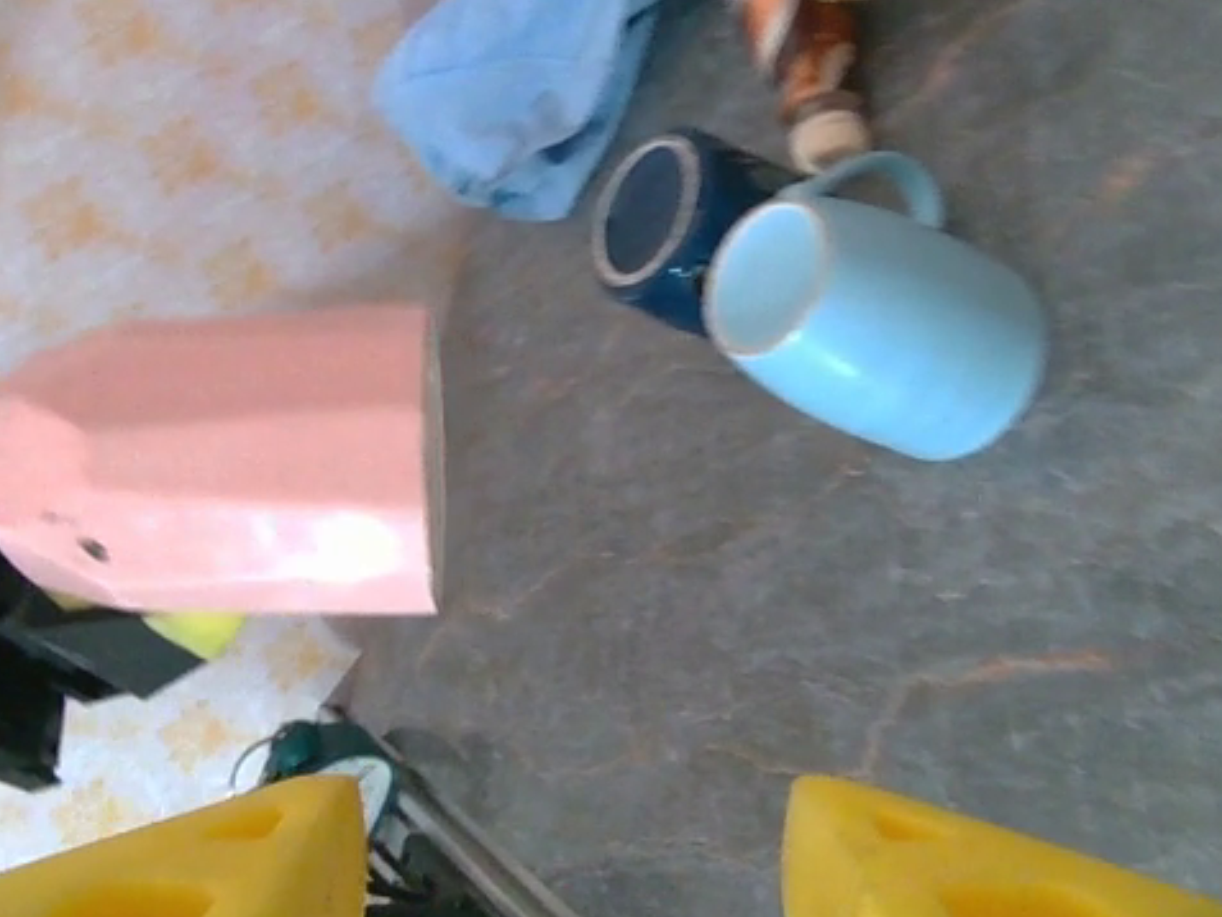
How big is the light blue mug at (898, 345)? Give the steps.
Real size ≈ 12.1 cm
Opposite edges: (772, 200), (985, 446)
Size in the image = √((985 − 772)² + (446 − 200)²) = 325 px
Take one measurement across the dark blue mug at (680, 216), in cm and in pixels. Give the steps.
Real size ≈ 7.8 cm
Opposite edges: (628, 302), (724, 145)
Size in the image = √((724 − 628)² + (302 − 145)²) = 184 px
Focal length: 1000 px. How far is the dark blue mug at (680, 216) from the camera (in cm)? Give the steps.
Depth = focal length × real size / size in the image = 1000 × 7.8 / 184 = 42.4 cm
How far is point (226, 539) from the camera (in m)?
0.238
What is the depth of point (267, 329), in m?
0.253
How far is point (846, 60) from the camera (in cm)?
45.7
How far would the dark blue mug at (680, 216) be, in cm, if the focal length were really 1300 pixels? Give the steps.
Depth = focal length × real size / size in the image = 1300 × 7.8 / 184 = 55.1 cm
